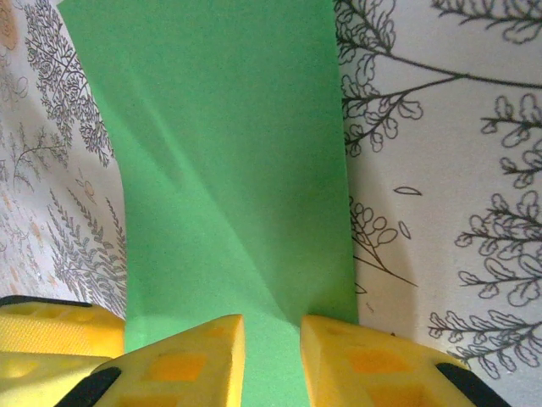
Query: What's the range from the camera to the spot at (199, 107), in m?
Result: 0.088 meters.
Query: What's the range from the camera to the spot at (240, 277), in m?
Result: 0.100 meters.
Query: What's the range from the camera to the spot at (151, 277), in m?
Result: 0.136 meters.
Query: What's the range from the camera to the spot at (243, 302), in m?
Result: 0.104 meters.
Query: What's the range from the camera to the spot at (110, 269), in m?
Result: 0.172 meters.
